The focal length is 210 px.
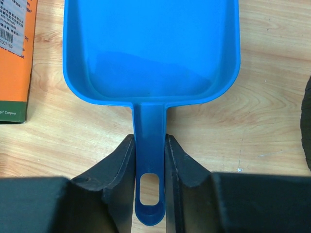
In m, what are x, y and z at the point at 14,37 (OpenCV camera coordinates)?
(-0.100, -0.056, 0.143)

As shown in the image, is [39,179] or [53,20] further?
[53,20]

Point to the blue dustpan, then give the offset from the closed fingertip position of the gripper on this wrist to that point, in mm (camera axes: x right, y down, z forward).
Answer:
[150, 48], offset (7, -67, 2)

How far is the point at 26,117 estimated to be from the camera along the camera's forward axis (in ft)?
0.530

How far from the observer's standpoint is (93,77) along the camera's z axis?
0.151m

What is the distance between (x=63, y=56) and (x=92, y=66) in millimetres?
22

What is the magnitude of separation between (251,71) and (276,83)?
0.019m

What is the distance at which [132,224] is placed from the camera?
15.2 cm

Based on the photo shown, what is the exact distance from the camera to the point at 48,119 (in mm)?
162

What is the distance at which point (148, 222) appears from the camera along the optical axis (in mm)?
130

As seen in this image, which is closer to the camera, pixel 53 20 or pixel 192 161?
pixel 192 161

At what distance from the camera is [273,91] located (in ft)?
0.496

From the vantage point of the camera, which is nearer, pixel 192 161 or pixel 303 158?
pixel 192 161

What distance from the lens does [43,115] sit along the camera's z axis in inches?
6.38

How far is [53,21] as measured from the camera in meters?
0.167

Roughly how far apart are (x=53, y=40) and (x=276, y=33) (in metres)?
0.172

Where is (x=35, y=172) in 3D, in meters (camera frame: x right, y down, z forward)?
(-0.094, 0.044, 0.160)

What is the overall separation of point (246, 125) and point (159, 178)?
0.072 meters
